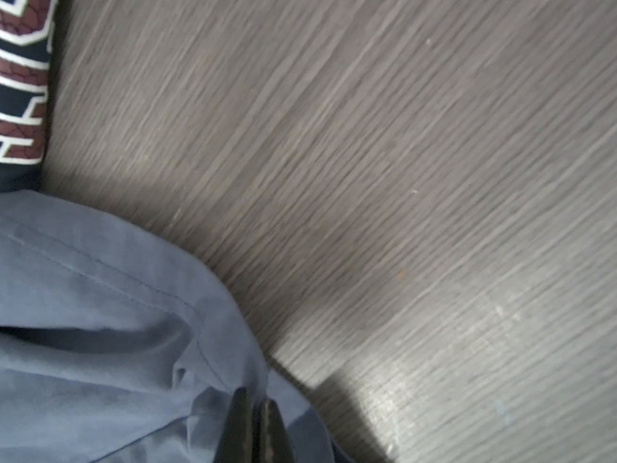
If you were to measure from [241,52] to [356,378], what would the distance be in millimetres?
117

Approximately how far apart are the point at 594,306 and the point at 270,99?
116mm

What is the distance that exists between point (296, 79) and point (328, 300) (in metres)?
0.07

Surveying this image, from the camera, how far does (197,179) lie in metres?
0.12

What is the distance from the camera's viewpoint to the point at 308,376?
12.4cm

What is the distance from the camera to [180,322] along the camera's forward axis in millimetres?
122

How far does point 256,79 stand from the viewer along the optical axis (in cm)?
10.9

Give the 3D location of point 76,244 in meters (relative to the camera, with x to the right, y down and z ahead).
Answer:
(-0.096, 0.005, 0.121)

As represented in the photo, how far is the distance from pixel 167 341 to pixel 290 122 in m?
0.09

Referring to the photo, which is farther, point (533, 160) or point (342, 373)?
point (342, 373)

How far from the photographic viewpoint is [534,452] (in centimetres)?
11.3

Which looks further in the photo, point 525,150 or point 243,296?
point 243,296

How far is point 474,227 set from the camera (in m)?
0.10

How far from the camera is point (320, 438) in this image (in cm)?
12.1

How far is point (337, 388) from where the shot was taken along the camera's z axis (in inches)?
4.81

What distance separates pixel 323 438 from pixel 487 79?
125 millimetres

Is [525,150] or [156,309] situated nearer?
[525,150]

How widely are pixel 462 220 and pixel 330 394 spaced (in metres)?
0.07

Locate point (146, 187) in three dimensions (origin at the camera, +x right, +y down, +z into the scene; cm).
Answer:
(-6.7, -1.7, 12.4)

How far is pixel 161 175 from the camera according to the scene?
122 millimetres

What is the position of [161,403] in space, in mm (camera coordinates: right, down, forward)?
(-62, 67, 128)
